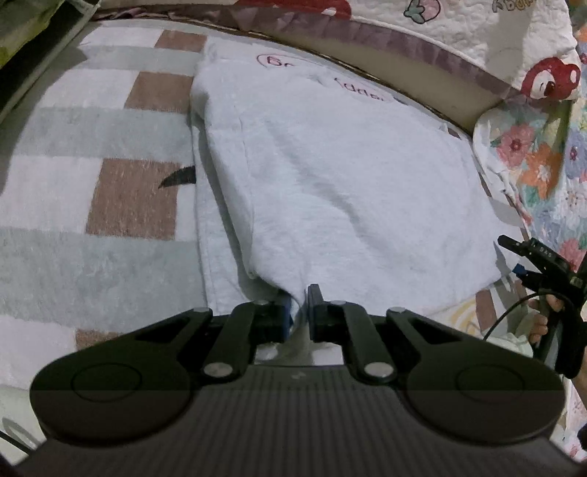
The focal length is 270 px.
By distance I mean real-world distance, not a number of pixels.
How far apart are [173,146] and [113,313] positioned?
0.464ft

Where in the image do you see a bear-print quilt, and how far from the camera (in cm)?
[477,32], 36.1 cm

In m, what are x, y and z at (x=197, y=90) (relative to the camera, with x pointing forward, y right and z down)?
(0.221, -0.091, -0.129)

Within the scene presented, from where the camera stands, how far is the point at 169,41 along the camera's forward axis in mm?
276

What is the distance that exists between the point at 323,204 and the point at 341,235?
30 millimetres

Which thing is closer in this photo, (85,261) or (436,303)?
(85,261)

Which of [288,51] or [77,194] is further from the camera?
[288,51]

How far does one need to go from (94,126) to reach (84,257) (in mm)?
122

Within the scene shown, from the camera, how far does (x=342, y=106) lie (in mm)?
333

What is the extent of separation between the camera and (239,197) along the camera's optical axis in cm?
18.0

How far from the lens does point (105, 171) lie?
0.17 meters

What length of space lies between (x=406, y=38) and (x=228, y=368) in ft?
1.85

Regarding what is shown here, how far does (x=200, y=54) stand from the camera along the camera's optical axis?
0.29 meters

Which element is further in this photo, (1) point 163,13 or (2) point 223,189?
(1) point 163,13

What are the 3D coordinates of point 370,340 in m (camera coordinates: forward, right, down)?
(0.074, 0.022, 0.033)

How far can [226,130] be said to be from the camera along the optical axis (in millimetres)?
208

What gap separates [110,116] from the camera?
0.626 ft

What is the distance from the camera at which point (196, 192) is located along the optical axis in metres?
0.20
